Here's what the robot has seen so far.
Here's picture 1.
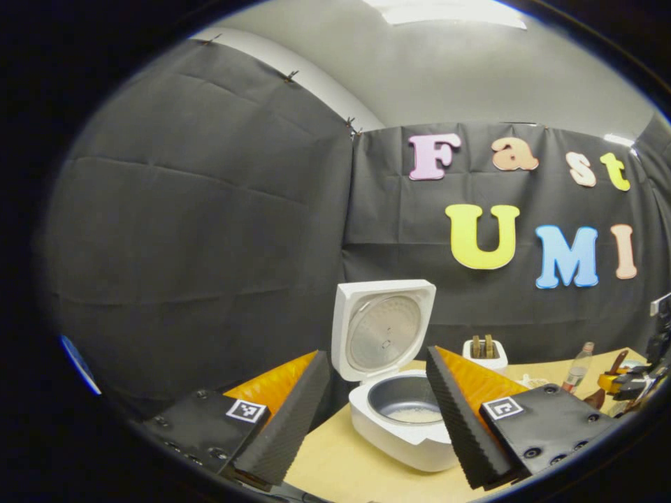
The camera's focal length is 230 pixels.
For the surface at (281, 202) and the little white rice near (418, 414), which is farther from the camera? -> The surface at (281, 202)
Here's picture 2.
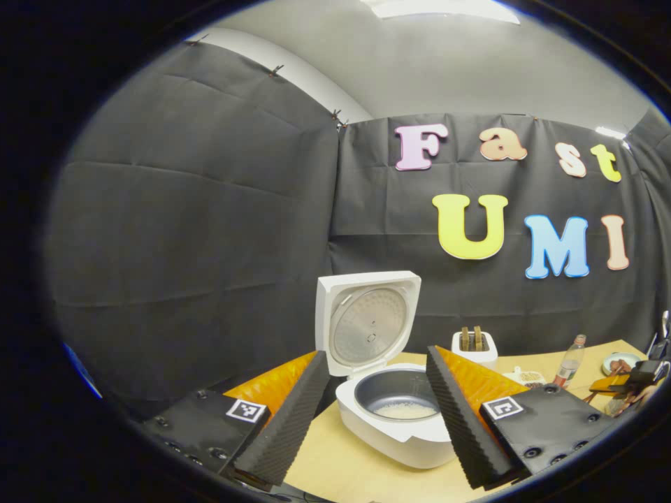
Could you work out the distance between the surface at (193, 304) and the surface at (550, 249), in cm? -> 136.3 cm
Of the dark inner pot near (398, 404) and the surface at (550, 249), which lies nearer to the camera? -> The dark inner pot near (398, 404)
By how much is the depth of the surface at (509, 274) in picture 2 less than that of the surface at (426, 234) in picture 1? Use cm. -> 23.0 cm
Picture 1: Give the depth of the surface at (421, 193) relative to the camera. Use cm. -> 99.9 cm
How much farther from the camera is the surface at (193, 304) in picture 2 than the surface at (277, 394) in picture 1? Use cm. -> 47.8 cm
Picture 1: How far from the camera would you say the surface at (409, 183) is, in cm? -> 103.9 cm
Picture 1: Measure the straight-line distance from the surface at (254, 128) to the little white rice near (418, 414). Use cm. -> 119.1 cm
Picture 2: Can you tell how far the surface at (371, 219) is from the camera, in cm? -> 104.3 cm
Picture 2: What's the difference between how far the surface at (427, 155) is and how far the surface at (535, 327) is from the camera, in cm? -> 37.5 cm
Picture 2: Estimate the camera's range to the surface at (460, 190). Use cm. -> 87.6 cm
